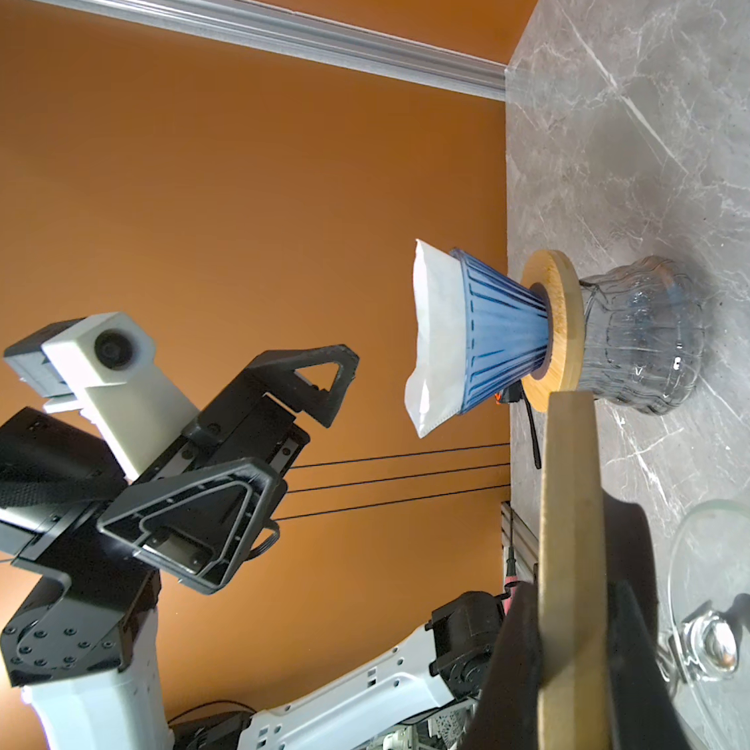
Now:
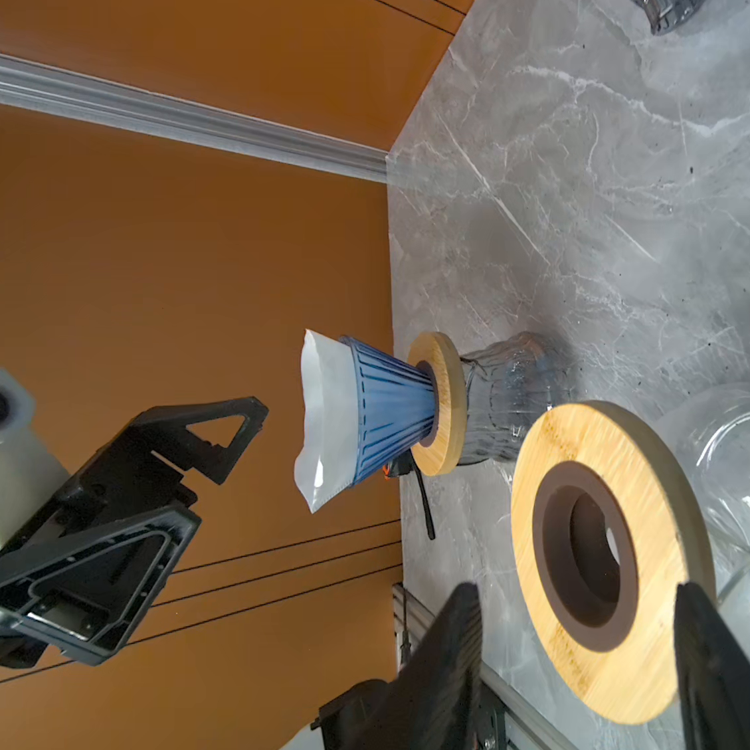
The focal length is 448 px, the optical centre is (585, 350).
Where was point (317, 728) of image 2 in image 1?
[430, 629]
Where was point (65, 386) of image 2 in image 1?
[236, 295]
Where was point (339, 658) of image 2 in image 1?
[453, 560]
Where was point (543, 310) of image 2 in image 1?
[675, 231]
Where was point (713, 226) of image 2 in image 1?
out of view
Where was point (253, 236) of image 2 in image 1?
[381, 158]
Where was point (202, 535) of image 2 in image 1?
[342, 436]
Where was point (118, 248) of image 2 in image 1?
[271, 169]
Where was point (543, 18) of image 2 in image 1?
out of view
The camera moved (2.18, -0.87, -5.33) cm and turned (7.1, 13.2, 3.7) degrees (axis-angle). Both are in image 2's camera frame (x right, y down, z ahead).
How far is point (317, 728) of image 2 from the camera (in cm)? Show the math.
In image 1: (430, 629)
Lens distortion: small, but non-square pixels can throw off triangulation
Estimated depth ≈ 45.1 cm
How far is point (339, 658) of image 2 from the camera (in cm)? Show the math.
In image 1: (453, 560)
Lens distortion: small, but non-square pixels can throw off triangulation
Estimated depth ≈ 73.3 cm
